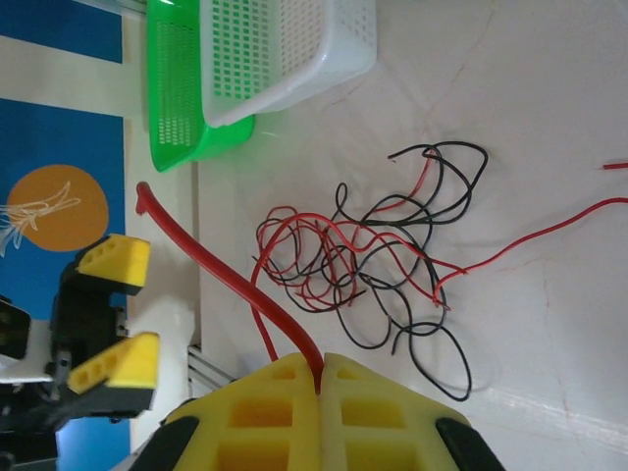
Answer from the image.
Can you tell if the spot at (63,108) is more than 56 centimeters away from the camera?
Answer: yes
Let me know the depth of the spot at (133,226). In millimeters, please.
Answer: 791 millimeters
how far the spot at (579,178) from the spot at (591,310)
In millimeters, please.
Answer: 94 millimeters
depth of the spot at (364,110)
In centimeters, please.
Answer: 43.4 centimeters
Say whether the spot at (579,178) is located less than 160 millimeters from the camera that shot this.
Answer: no
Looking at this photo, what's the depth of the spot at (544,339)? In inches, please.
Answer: 11.6 inches
